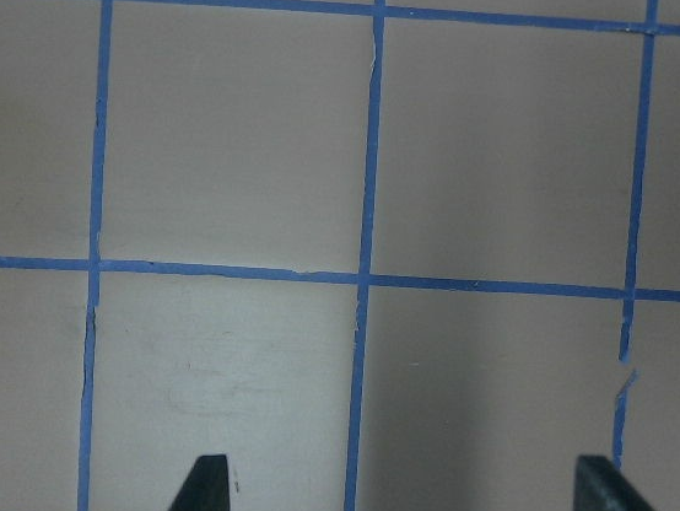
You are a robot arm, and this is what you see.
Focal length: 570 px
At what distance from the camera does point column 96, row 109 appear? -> The depth is 50.7 centimeters.
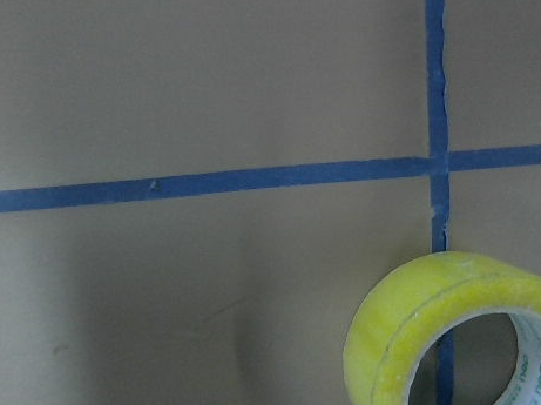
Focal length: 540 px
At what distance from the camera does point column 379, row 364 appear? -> The depth is 22.6 centimeters.
